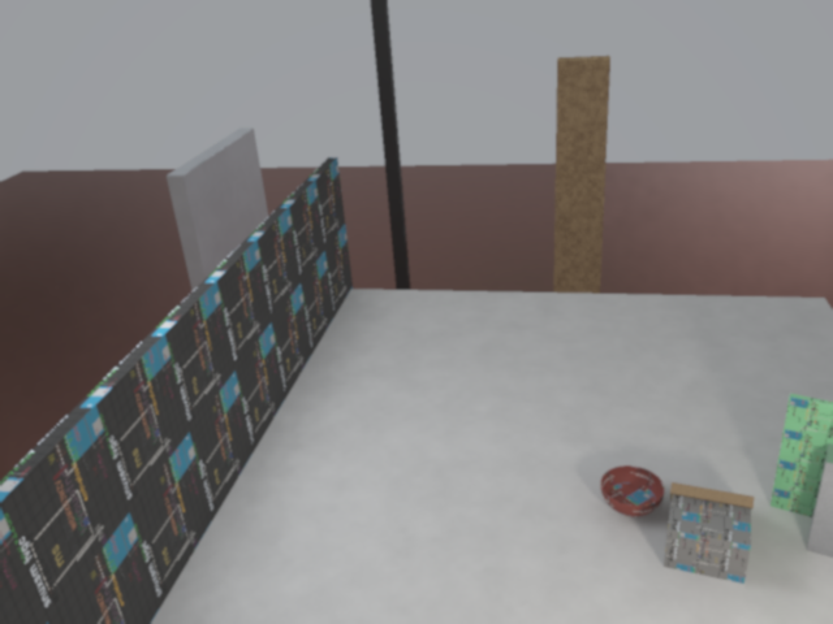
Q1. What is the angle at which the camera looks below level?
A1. approx. 27 deg

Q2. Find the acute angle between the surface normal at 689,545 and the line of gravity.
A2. approx. 90 deg

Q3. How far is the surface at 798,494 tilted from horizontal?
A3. approx. 80 deg

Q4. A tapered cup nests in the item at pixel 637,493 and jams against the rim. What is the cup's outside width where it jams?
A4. approx. 8.0 cm

